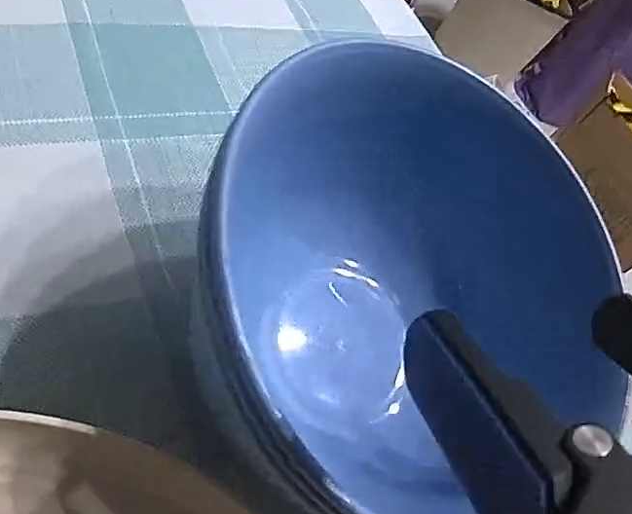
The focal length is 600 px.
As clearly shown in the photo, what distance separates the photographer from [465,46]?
4.219 feet

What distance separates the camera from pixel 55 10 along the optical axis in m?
0.26

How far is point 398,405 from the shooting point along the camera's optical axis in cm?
22.1

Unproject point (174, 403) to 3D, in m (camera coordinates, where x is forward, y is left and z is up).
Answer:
(0.211, 0.049, -0.055)

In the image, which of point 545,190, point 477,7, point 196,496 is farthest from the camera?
point 477,7

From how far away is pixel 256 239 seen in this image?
197mm

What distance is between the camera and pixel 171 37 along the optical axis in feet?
0.96

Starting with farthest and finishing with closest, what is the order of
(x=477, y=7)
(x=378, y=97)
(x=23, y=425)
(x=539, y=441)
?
(x=477, y=7), (x=378, y=97), (x=23, y=425), (x=539, y=441)

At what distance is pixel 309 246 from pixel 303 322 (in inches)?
1.10

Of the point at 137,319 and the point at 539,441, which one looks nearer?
the point at 539,441

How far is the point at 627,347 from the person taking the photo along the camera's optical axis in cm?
15.3

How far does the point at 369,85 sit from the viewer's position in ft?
0.67

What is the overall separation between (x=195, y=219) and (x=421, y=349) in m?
0.16

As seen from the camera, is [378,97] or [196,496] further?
[378,97]

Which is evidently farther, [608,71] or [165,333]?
[608,71]

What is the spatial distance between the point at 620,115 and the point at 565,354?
1.00 m

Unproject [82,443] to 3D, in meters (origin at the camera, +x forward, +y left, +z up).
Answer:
(0.154, 0.062, -0.055)

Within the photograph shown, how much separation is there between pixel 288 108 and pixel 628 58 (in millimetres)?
1447

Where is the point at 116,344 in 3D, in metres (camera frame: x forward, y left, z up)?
(0.209, 0.071, -0.033)

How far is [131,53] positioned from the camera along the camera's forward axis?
0.903 feet

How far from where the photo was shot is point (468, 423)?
94 mm

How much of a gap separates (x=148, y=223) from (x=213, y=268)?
117 millimetres

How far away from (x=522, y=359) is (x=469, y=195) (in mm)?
70
